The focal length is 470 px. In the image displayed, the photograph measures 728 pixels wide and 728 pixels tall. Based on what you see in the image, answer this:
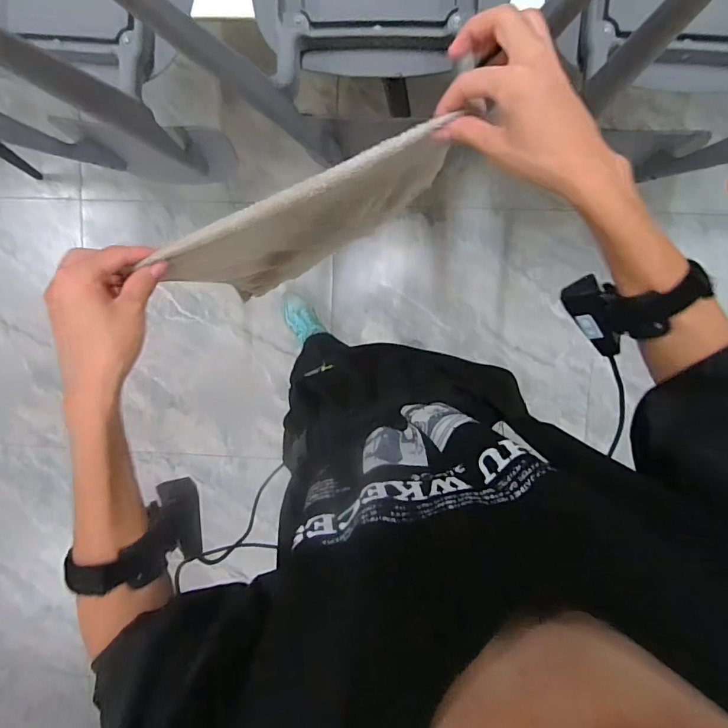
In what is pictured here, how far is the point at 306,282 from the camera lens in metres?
1.45

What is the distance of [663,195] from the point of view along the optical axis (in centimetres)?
149.1

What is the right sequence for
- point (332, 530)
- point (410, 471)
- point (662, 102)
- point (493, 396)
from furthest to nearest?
point (662, 102), point (493, 396), point (410, 471), point (332, 530)

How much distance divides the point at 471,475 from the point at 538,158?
23.3cm

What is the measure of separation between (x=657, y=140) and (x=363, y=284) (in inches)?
32.17

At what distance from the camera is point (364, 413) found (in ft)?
1.62

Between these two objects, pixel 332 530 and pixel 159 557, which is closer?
pixel 332 530

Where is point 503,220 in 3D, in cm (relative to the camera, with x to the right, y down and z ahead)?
(41.9, -43.3, 141.4)

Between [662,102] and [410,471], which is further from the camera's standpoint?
[662,102]

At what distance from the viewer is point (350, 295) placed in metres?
1.46

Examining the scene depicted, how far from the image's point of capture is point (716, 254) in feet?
4.63

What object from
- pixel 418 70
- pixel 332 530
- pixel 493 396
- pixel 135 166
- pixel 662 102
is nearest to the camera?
pixel 332 530

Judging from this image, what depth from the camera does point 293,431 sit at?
0.57 m

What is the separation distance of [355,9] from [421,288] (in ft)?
2.74

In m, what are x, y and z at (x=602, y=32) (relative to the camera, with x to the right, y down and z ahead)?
(0.333, -0.463, 0.656)

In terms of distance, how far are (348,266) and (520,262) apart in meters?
0.53

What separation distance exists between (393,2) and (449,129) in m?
0.46

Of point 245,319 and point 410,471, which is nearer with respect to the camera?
point 410,471

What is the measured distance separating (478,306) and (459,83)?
114.5cm

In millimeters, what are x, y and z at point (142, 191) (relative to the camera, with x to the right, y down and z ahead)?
(-679, -531, 1441)

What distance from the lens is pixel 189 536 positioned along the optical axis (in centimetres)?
41.2

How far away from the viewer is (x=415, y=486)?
1.140 ft

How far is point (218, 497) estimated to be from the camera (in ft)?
4.88
